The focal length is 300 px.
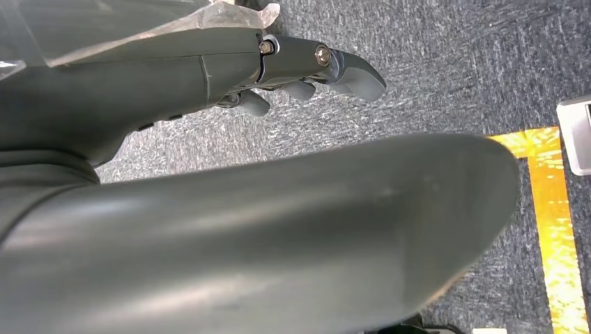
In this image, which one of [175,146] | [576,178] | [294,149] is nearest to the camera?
[576,178]

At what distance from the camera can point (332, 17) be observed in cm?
85.6

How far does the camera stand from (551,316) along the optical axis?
61.2 centimetres

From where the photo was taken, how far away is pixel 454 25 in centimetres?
68.3

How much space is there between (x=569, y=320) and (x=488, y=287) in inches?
5.46

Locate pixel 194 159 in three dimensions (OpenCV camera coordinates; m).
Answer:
(-0.422, -0.042, 1.237)

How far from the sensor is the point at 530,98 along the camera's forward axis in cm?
61.3

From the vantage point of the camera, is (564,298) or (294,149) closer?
(564,298)

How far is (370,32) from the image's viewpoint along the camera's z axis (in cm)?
79.7

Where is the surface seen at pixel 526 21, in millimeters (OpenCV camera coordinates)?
(471, -304, 610)

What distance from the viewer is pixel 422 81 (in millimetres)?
728

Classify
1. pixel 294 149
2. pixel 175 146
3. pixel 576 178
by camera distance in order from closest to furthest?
pixel 576 178 < pixel 294 149 < pixel 175 146

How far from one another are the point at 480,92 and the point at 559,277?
1.359ft

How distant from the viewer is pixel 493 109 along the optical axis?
64.8cm

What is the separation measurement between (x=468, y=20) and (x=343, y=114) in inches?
14.17

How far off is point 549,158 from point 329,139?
1.653 feet

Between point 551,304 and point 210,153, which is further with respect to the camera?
point 210,153

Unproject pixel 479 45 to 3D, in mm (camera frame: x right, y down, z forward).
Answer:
(404, -275, 657)

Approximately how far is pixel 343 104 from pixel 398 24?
24.1cm

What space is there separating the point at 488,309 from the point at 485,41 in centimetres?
60.2

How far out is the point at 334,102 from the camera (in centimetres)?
86.5

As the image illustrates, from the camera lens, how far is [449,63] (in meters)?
0.694
